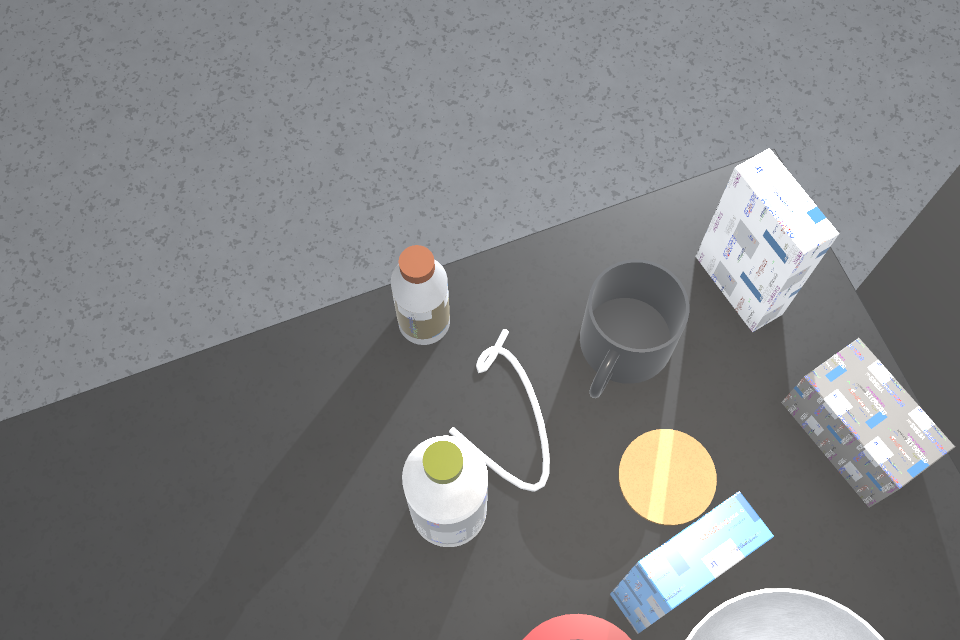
how far past the bottle located at (446, 490) is the surface at (196, 206), depth-wise approx. 113.3 centimeters
Taking depth into account, what's the distance between the coaster located at (667, 477) and the box located at (866, 423)? approx. 17.6 centimeters
Under 200 centimeters from the camera, the coaster located at (667, 477)? yep
Estimate the distance between the camera and the surface at (656, 615). approx. 79.3 centimeters
How far is the surface at (648, 457) from me, looking through this camera? approx. 95.3 centimeters
Could you estimate how far the surface at (711, 561) is from the camera? approx. 75.1 centimeters
